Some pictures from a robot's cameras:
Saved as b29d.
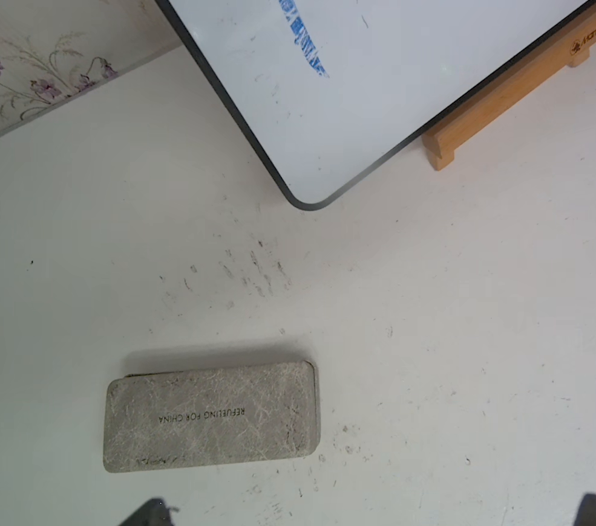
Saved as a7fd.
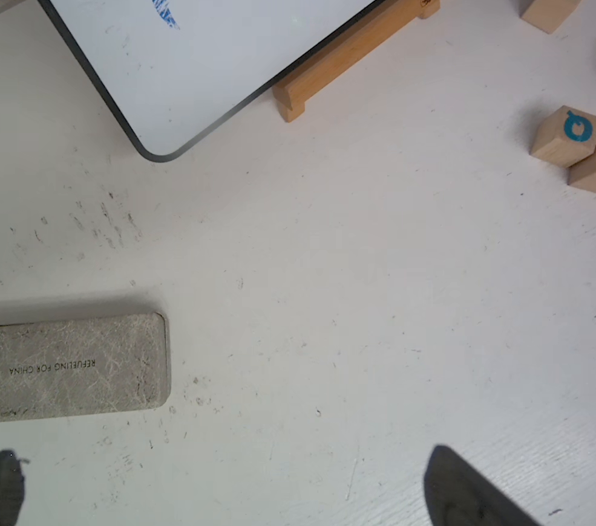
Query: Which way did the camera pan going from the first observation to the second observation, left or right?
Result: Right
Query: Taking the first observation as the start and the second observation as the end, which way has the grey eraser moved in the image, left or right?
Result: Left
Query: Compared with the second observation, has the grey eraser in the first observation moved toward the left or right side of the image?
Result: Right
